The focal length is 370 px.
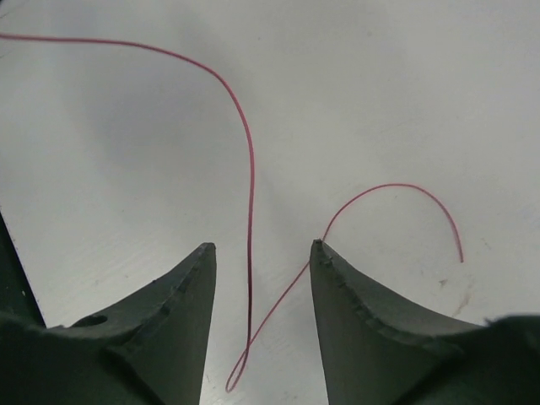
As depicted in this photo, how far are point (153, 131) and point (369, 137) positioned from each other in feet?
0.512

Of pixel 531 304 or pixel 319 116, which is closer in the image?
pixel 531 304

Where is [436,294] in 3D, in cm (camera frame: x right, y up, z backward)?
(9.9, -5.5, -21.7)

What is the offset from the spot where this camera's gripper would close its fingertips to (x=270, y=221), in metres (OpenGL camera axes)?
(0.003, 0.007, -0.092)

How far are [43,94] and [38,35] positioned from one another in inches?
2.40

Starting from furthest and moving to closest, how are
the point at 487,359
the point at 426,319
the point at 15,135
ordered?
1. the point at 15,135
2. the point at 426,319
3. the point at 487,359

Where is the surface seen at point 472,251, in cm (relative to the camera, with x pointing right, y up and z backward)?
(12.3, -2.9, -22.1)

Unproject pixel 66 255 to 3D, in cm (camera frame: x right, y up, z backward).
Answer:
(-14.3, -3.7, -25.2)

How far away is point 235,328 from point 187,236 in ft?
0.223

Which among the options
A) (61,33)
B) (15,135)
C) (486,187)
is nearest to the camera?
(486,187)

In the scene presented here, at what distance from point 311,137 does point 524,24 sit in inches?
6.73

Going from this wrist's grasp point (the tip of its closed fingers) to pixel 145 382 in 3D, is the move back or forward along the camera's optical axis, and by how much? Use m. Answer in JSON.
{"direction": "back", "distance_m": 0.091}

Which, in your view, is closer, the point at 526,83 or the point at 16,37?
the point at 526,83

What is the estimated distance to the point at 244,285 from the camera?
0.232m

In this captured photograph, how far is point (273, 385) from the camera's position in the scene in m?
0.214

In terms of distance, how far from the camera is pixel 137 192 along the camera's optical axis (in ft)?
0.847

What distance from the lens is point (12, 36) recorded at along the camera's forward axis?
1.028ft

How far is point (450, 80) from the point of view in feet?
0.828

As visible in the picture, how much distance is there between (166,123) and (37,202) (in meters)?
0.112

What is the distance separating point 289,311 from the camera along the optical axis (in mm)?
224

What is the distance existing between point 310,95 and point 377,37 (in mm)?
67

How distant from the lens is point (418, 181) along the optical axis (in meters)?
0.236

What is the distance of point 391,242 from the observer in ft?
0.748

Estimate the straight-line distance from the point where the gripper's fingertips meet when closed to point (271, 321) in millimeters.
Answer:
92

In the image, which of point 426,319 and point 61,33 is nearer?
point 426,319

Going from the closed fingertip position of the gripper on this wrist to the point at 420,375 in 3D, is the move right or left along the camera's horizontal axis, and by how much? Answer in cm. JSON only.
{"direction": "right", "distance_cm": 2.3}

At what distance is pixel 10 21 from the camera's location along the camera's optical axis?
1.044 feet
